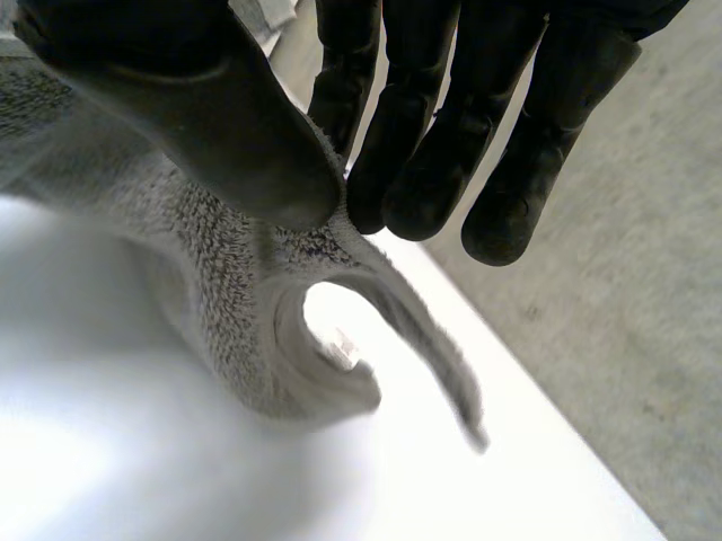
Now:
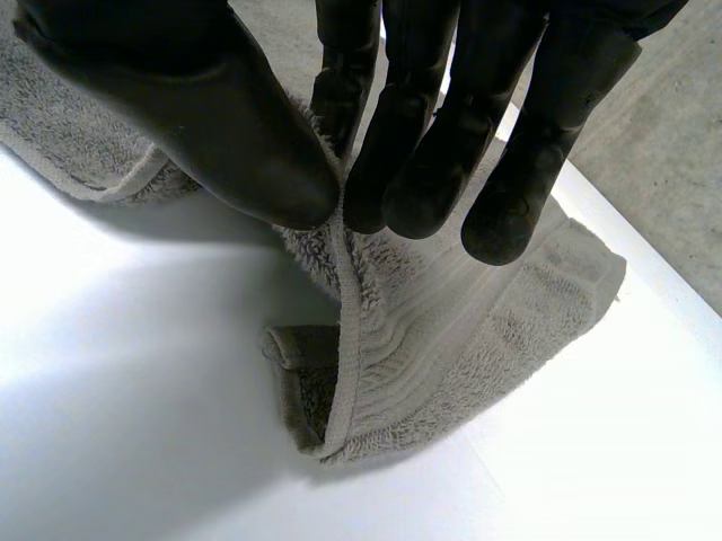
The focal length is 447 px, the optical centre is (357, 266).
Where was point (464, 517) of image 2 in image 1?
out of view
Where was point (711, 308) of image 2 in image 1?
[524, 369]
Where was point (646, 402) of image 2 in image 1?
[412, 466]
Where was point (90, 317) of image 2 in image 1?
out of view
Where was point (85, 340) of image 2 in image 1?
out of view
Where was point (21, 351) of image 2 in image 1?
out of view
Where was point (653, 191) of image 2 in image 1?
[482, 277]
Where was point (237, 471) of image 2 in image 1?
out of view
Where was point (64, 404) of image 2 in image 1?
out of view
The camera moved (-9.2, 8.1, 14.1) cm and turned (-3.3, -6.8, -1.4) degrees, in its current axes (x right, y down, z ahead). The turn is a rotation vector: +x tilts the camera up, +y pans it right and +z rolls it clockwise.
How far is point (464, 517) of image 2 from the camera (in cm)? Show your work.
In image 1: out of view, so can't triangulate
Depth by eye: about 16.1 cm
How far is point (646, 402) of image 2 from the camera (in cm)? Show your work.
In image 1: (412, 466)
Lens distortion: small
With the camera's turn undone = (412, 466) rotated by (3.3, 6.8, 1.4) degrees = (460, 442)
Parallax in x = 460 - 646 = -186 px
Pixels from centre = 460 - 357 = 103 px
Depth = (focal length * move right - pixels from centre * move ahead) / parallax = (447 * (-9.2) - 103 * 14.1) / (-186) = (-4112.4 - 1452.3) / (-186) = -5564.7 / (-186) = 29.9 cm
